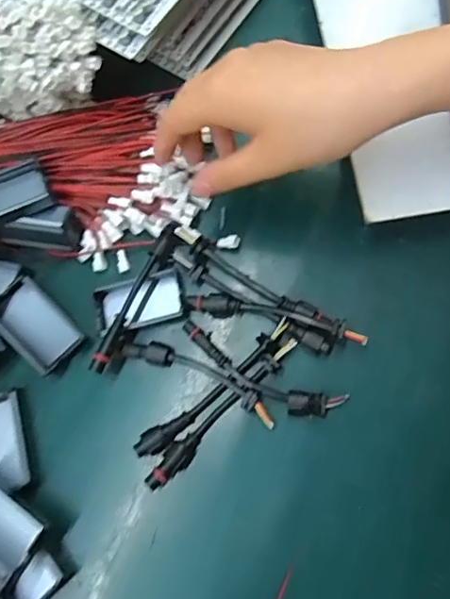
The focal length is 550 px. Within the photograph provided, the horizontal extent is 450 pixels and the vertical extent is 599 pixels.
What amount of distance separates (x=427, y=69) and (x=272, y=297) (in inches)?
6.39

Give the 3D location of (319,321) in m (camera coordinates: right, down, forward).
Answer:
(0.057, 0.011, 0.327)

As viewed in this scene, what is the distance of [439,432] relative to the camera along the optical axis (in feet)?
1.03

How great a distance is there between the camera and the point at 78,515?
0.34 m

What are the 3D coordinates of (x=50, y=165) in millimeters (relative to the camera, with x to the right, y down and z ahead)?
(-107, -85, 341)

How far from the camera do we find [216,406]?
1.080 ft

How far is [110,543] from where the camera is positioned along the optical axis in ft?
1.07

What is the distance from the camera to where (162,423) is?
337mm

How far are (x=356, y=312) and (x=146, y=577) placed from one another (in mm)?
177

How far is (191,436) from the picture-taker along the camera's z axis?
325 mm

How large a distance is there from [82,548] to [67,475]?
37 mm

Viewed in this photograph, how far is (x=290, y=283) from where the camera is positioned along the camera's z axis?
335mm

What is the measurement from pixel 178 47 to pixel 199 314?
0.603 ft

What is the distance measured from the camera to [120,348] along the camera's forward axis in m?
0.34

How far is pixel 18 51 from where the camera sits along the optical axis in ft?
1.00

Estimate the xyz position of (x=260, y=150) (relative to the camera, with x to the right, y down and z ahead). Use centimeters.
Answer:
(1.9, -7.7, 27.0)

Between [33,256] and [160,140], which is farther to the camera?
[33,256]

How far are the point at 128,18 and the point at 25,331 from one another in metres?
0.20

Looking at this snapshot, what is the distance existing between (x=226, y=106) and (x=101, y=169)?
4.51 inches

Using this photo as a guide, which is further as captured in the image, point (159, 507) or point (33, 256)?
point (33, 256)
